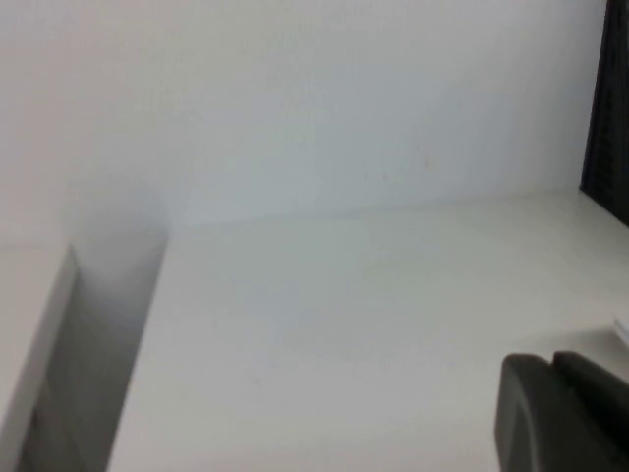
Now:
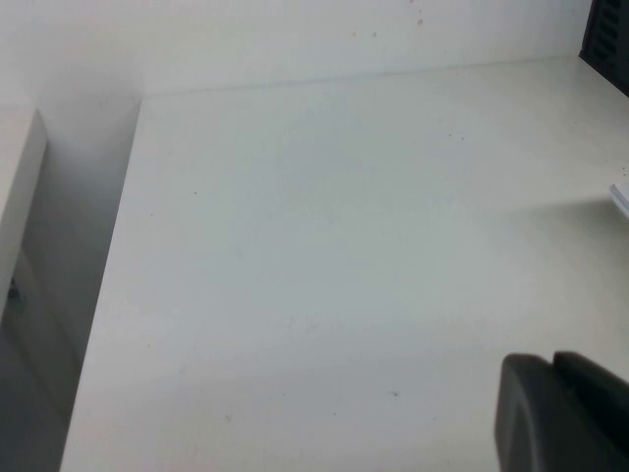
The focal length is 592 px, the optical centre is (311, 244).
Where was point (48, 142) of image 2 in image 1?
[79, 275]
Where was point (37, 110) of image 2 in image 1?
[71, 246]
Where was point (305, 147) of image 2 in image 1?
[319, 279]
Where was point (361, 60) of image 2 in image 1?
[371, 196]
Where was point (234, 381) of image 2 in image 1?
out of view
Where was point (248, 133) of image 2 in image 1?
[266, 266]
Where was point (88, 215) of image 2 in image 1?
[112, 343]
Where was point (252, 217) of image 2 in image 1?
[268, 350]
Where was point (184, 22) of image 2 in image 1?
[209, 167]
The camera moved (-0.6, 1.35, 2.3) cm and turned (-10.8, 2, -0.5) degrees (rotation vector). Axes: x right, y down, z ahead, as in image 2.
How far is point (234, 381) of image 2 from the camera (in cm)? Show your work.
In image 1: out of view, so can't triangulate
Depth by eye ≈ 32.0 cm
